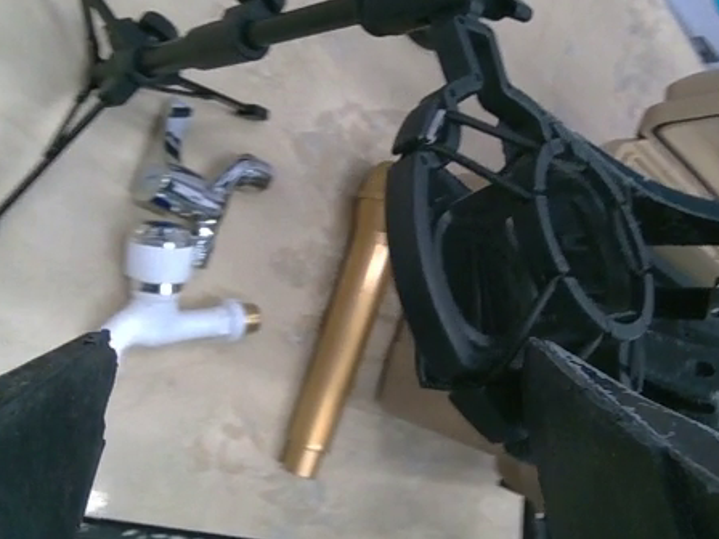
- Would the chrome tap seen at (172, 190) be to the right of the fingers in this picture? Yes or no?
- No.
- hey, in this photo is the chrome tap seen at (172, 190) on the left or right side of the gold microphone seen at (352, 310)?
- Left.
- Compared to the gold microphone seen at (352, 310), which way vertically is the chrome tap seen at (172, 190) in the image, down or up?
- Up.
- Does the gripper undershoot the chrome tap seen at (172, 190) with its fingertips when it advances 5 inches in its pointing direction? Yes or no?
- Yes.
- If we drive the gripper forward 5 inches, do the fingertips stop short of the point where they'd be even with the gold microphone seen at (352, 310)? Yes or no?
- Yes.
